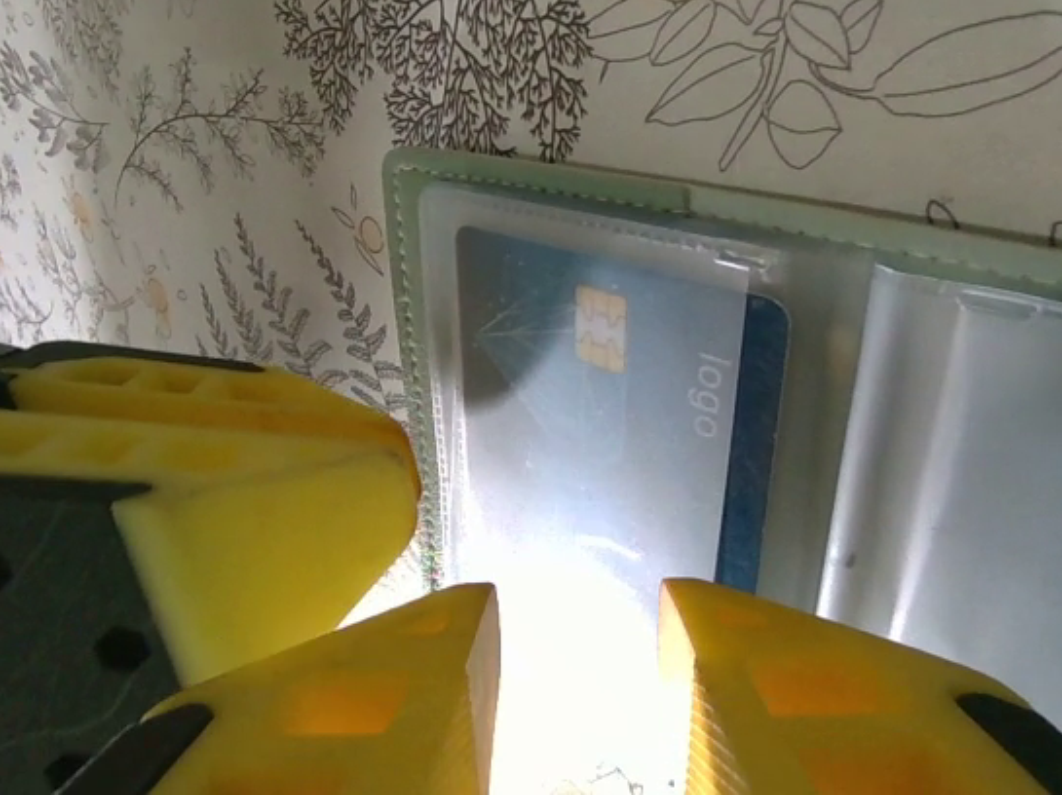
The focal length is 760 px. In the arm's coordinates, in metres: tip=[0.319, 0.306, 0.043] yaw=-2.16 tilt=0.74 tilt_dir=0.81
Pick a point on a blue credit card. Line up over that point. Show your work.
Blue credit card: pixel (595, 396)
Going straight down, the gripper lands at: (691, 530)
Error right in the picture ~ -0.017 m
Error up in the picture ~ 0.016 m
Picture right, in the arm's axes = (cos(yaw), sin(yaw)) = (cos(-2.16), sin(-2.16)) = (-0.556, -0.831)
Picture up, in the arm's axes = (-sin(yaw), cos(yaw)) = (0.831, -0.556)
Move = error right * picture right + error up * picture up = -0.017 * (-0.556, -0.831) + 0.016 * (0.831, -0.556) = (0.023, 0.005) m
Target = tip + move = (0.319, 0.306) + (0.023, 0.005) = (0.342, 0.311) m
Distance to move = sqrt(0.023**2 + 0.005**2) = 0.024 m
Already lined up (within 0.02 m)? 0.024 >= 0.02, so no
